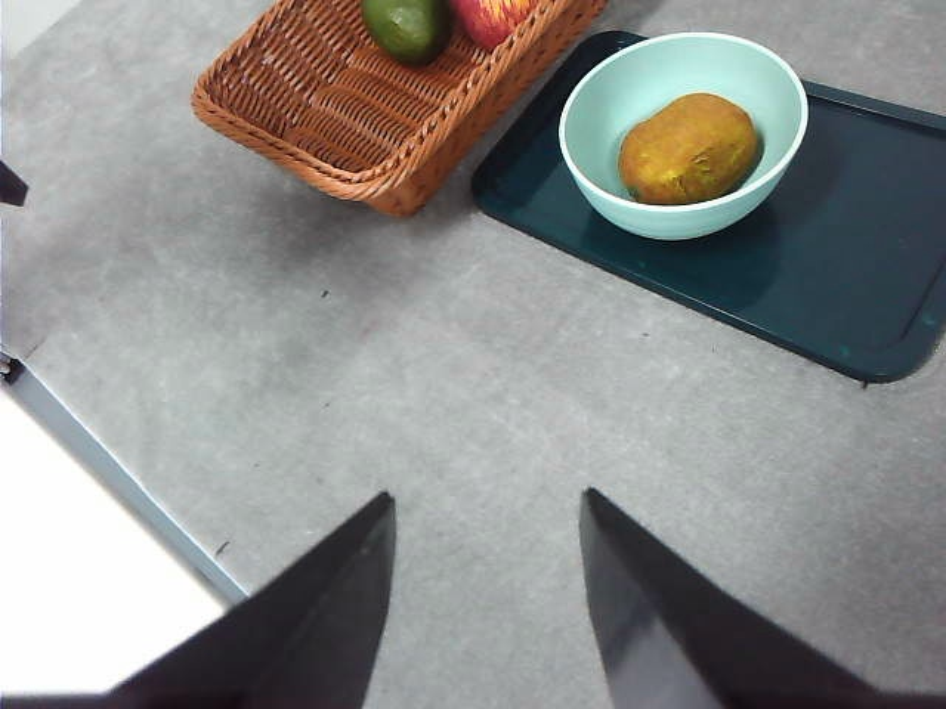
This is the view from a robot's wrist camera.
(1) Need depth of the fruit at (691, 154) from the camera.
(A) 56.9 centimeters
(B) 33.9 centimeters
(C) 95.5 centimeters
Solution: B
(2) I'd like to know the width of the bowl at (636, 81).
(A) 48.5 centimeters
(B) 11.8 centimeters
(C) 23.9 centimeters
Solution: B
